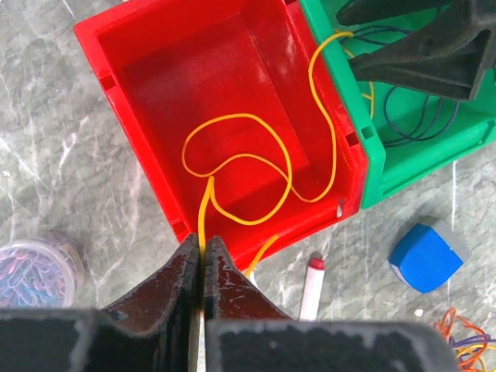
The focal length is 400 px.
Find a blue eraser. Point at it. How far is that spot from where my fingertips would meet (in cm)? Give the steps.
Where the fingertips would meet: pixel (205, 241), depth ≈ 14.9 cm
Blue eraser: pixel (431, 252), depth ≈ 30.7 cm
Ahead = object depth - fingertip depth = 30.7 - 14.9 = 15.8 cm
Right of the fingertips ≈ 16.8 cm
Down from the fingertips ≈ 2.7 cm
Straight-line distance = √(ahead² + right² + down²) = √(15.8² + 16.8² + 2.7²) = 23.2 cm
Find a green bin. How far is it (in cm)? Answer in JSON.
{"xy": [398, 164], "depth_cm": 27.5}
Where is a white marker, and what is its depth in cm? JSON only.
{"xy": [314, 277], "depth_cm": 31.1}
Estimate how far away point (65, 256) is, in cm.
25.8
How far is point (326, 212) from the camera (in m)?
0.277
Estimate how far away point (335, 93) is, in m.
0.232
